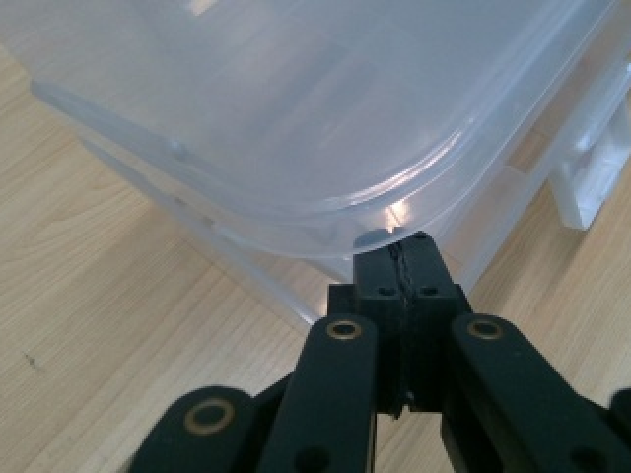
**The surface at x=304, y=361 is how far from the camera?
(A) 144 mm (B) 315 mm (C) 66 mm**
(C) 66 mm

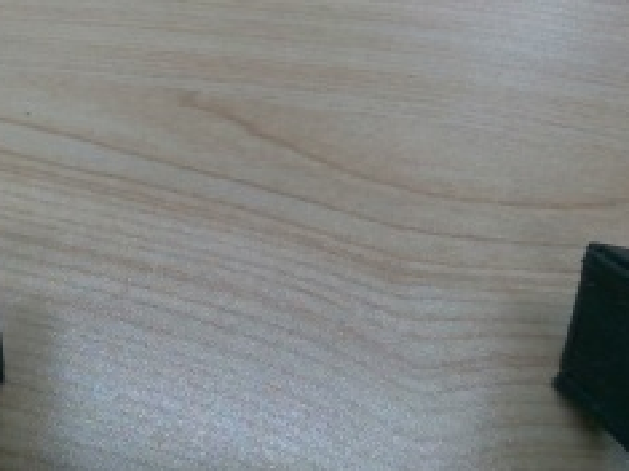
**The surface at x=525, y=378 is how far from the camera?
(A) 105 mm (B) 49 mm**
(A) 105 mm

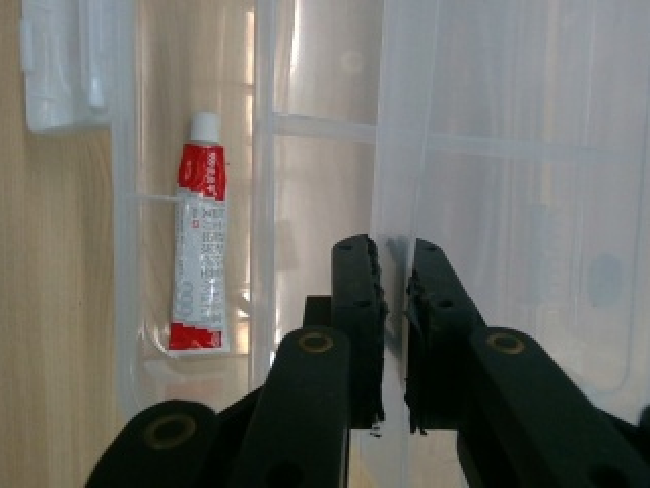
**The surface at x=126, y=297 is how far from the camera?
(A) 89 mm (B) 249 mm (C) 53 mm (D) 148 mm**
(B) 249 mm

